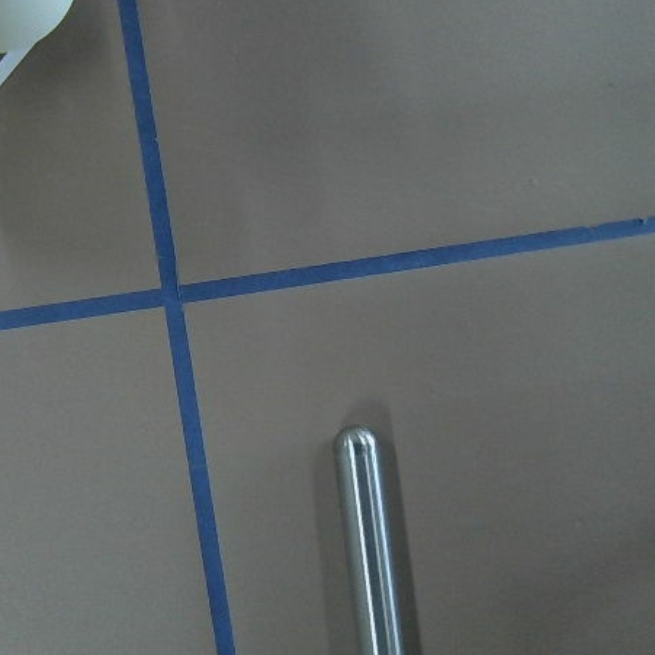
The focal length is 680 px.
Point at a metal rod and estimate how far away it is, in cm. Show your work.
Pixel: (356, 443)
Endpoints: (347, 544), (387, 539)
Apparent size = √((387 − 347)² + (544 − 539)²) = 40 px
True size ≈ 2.2 cm
Depth = focal length × true size / apparent size = 680 × 2.2 / 40 = 37.4 cm
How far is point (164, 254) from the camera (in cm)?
36.1
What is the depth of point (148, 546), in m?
0.363
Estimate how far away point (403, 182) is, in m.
0.369
